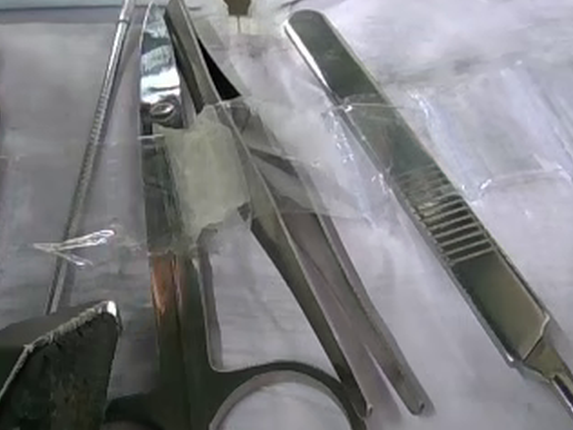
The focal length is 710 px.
Prompt: Identify whichever of point <401, 189> and point <93, 2> lies farther from the camera.
Response: point <93, 2>

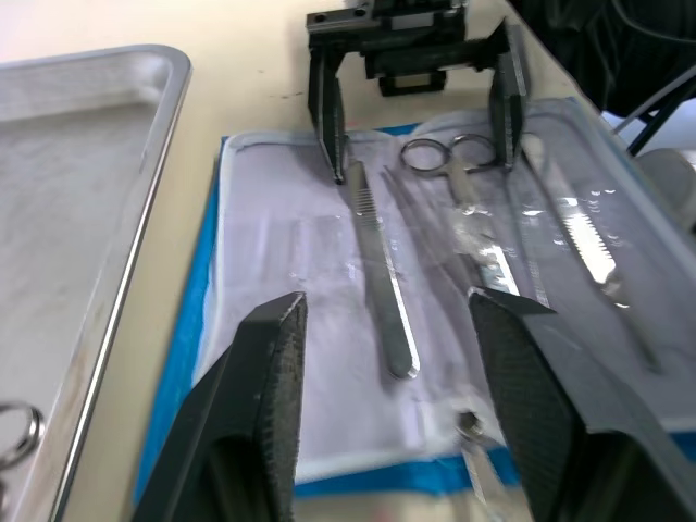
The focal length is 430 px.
Prompt: Identify whichever of point <266, 210> and point <438, 260> lies farther from the camera.
Response: point <266, 210>

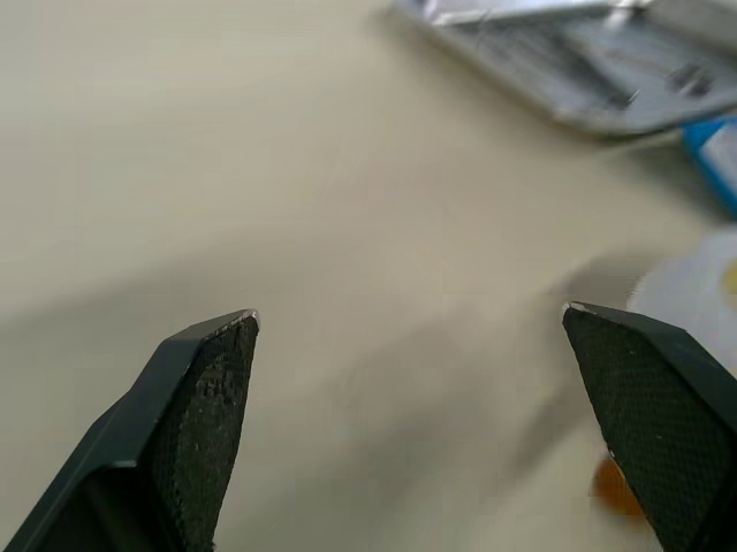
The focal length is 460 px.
Prompt: Identify whichever of point <190, 383> and point <240, 380> lies farther from the camera.
Response: point <240, 380>

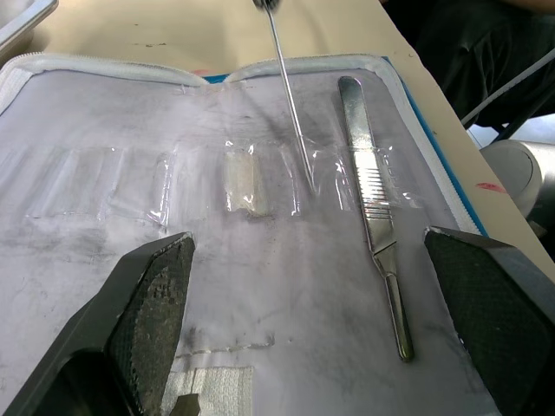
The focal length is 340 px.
Prompt: Identify whichever of point <375, 195> and point <20, 74> lies farther from the camera.
Response: point <20, 74>

